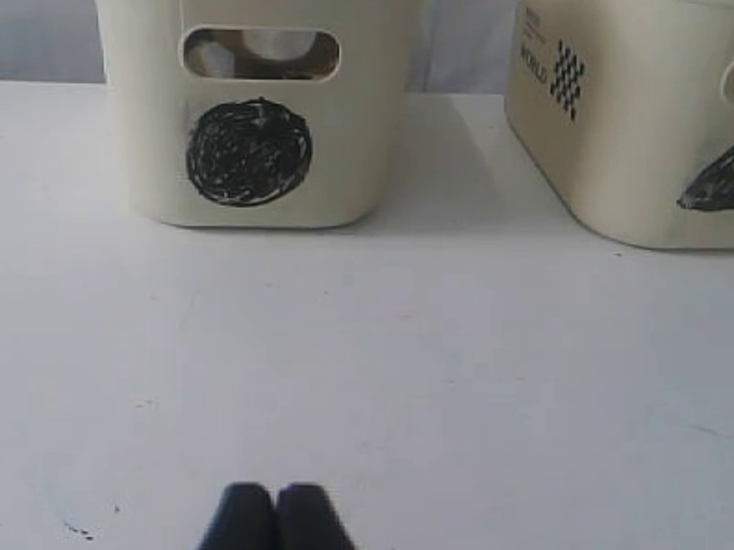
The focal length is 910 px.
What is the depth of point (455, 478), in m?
0.361
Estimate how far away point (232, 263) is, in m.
0.489
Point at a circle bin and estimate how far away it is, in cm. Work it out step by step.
Pixel: (221, 149)
Opposite edges: (106, 65), (408, 65)
Size in pixels = 408 − 106 = 302 px
Physical size ≈ 15.5 cm
Depth = focal length × physical size ÷ size in pixels = 910 × 15.5 ÷ 302 = 46.7 cm
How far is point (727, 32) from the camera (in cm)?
42.5
